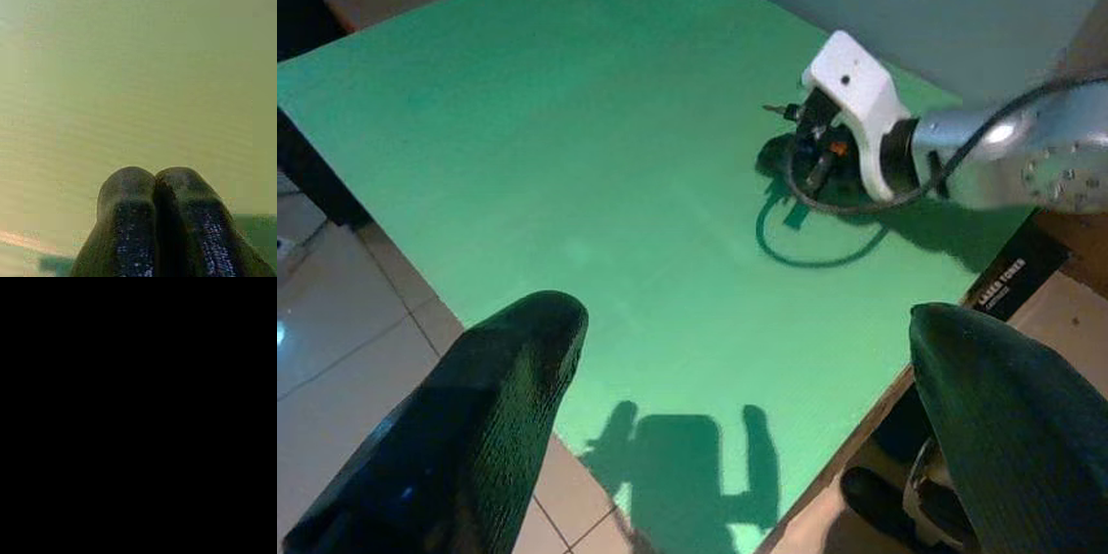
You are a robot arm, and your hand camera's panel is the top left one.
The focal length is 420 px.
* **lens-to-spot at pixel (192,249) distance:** 6.5 cm
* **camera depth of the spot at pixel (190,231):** 6.8 cm
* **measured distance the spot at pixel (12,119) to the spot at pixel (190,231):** 8.2 cm
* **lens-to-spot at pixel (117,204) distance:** 7.4 cm
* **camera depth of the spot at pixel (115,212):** 7.2 cm
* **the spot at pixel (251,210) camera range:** 12.1 cm
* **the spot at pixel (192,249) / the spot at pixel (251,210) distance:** 6.1 cm
